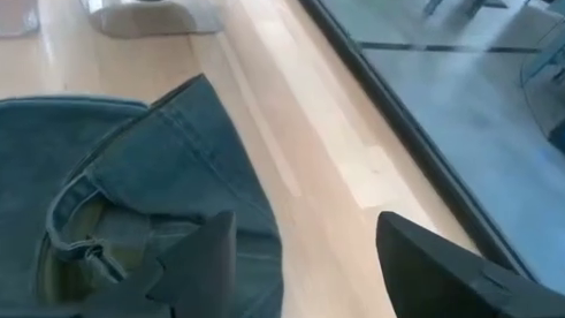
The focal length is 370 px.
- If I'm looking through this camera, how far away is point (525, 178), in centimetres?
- approx. 211.1 cm
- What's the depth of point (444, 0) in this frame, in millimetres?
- approx. 3596 mm
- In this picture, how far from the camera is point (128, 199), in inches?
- approx. 9.4 in
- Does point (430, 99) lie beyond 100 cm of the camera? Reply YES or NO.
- YES
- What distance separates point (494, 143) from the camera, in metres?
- approx. 2.233 m
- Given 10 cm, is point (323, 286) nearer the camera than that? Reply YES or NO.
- NO
